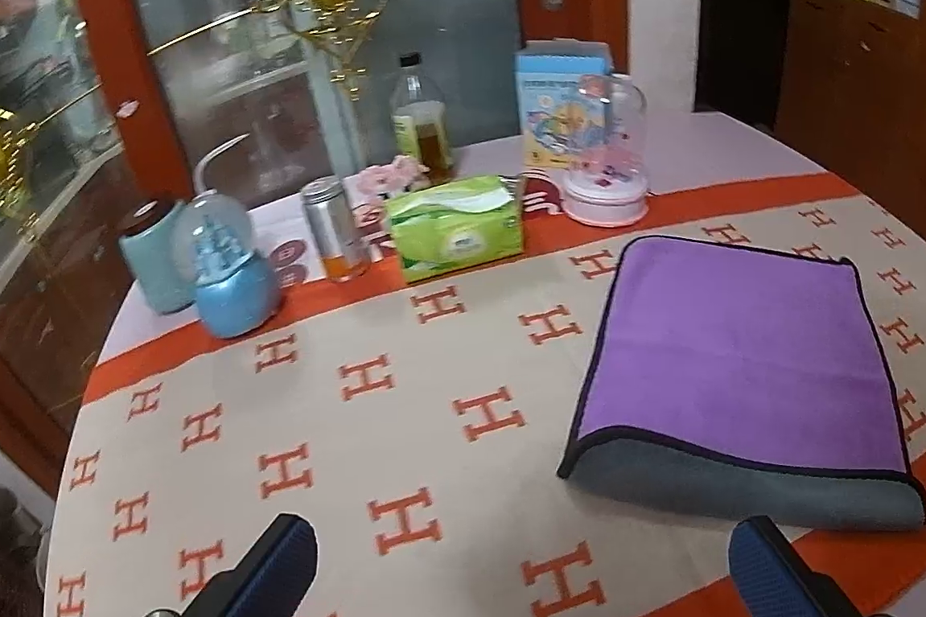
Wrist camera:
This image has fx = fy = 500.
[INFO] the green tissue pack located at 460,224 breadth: 5 inches
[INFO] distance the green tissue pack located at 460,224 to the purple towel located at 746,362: 12 inches
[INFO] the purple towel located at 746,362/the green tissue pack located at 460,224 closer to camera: the purple towel
